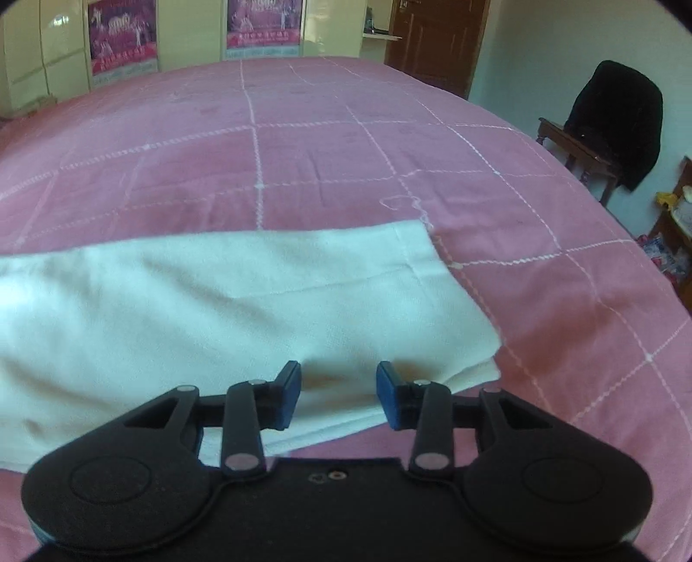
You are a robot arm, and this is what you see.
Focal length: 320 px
| camera range to pixel (571,123) | 131.3 cm |
| sensor-to-pixel (543,269) distance | 25.8 cm |
| distance camera to pixel (363,250) | 22.7 cm |
| pixel (213,127) camera distance | 38.9 cm |
| pixel (435,359) depth | 16.7 cm |
| depth to pixel (279,68) | 78.5 cm |
| spatial distance pixel (543,269) to pixel (68,313) | 40.4 cm |
| sensor-to-pixel (68,313) distance | 17.6 cm |
